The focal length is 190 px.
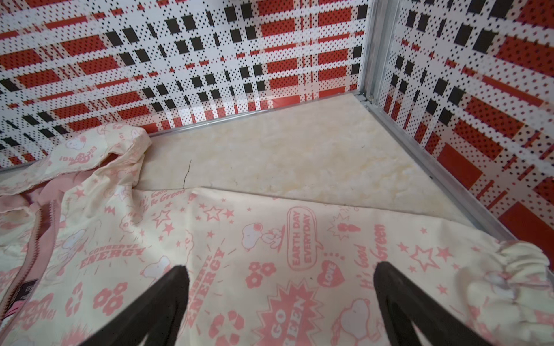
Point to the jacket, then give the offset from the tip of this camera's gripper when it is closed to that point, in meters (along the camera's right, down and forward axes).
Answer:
[269,239], offset (-0.012, 0.028, 0.141)

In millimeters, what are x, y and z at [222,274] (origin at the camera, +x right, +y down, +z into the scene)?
(-63, 109, 218)

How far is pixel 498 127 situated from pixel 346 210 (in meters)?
0.206

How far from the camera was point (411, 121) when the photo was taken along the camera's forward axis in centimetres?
37.2

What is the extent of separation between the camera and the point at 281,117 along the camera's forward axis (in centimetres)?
42.1

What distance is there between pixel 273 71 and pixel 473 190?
1.345 ft

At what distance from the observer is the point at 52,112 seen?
1.402ft

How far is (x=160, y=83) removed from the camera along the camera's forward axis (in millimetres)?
429

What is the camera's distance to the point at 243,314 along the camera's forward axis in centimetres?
18.8

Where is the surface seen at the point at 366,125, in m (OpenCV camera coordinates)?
(0.164, -0.078, 0.364)

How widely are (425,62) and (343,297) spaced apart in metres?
0.357

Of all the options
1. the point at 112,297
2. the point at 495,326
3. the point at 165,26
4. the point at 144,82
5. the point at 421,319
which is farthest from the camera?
the point at 144,82

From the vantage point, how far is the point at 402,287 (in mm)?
76

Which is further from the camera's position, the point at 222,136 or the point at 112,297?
the point at 222,136

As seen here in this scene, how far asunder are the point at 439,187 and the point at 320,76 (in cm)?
32.3

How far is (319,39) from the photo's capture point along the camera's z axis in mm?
412

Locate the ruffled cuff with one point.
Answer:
(509, 270)

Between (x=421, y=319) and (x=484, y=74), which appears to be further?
(x=484, y=74)

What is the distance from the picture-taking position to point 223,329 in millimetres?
180
